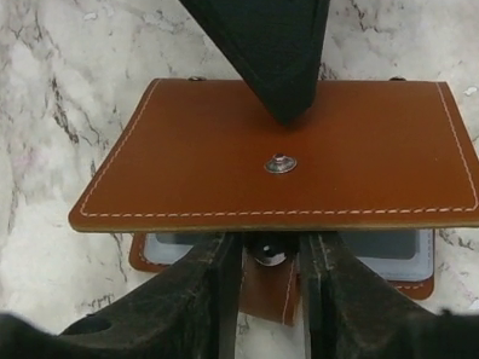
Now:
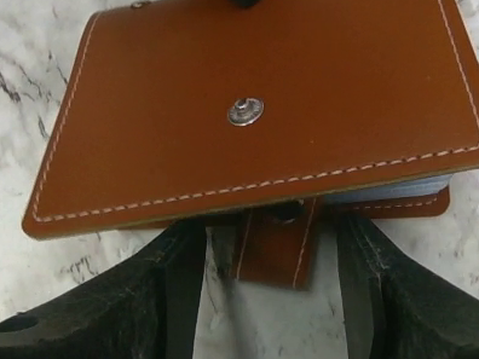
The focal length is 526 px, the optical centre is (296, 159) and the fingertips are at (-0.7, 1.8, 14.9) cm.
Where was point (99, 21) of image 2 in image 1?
[159, 85]
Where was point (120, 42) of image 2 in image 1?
[176, 103]
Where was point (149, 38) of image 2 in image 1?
[202, 104]
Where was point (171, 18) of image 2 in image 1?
[223, 93]
